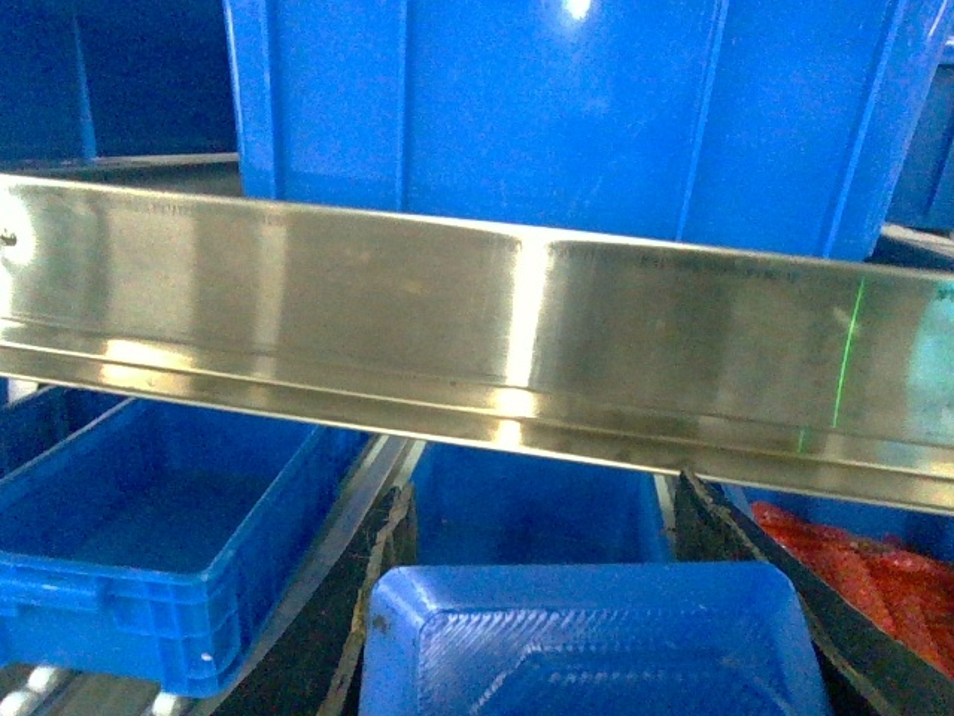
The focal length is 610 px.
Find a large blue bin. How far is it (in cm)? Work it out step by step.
Location: (740, 123)
Edges: (240, 129), (913, 129)
Apparent size = 913 - 240 = 673 px
Physical size ≈ 28.2 cm
Distance from the camera = focal length · physical size / apparent size = 610 · 28.2 / 673 = 25.6 cm
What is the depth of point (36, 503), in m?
0.74
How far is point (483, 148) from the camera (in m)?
0.26
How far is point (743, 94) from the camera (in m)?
0.24
